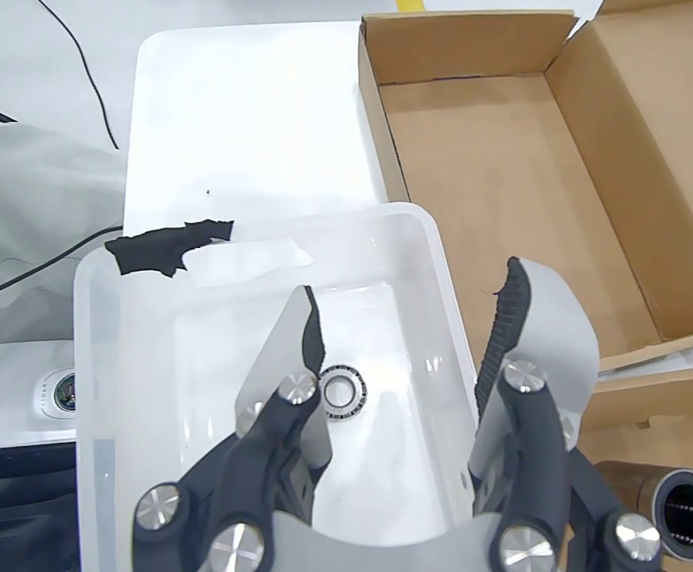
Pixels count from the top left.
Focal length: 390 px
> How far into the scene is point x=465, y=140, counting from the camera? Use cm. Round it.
Approximately 35 centimetres.
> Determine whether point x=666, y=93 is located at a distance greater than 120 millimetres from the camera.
Yes.
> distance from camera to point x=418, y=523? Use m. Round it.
Approximately 0.25 metres.
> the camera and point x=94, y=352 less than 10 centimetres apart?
No.
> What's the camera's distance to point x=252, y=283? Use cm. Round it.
Approximately 29 centimetres.
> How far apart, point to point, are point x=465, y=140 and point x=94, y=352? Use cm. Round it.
Approximately 32 centimetres.
